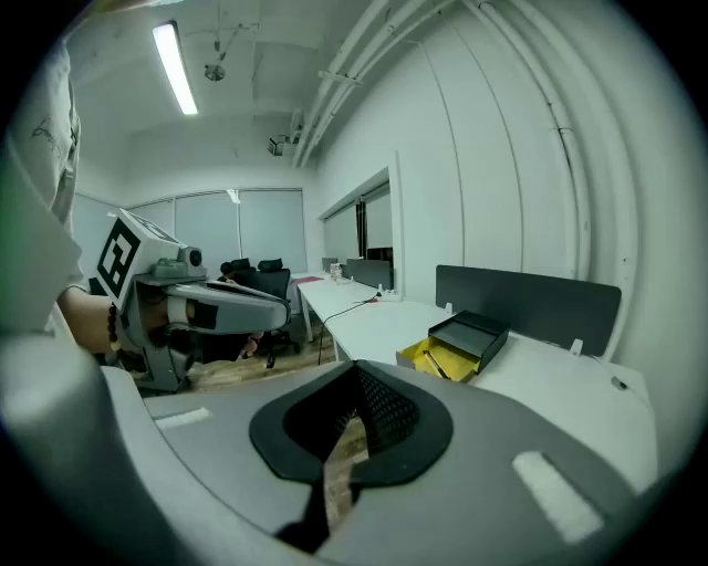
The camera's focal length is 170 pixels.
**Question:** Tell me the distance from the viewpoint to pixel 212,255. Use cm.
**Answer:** Somewhere near 236.8 centimeters.

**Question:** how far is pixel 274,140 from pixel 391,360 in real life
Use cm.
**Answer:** Close to 365.8 centimeters.

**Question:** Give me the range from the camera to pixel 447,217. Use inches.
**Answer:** Depth: 34.1 inches.

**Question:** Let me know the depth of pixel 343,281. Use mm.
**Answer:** I'd estimate 1954 millimeters.

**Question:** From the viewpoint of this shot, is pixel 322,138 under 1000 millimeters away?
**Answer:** No.

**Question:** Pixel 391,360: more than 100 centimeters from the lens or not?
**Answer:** No.

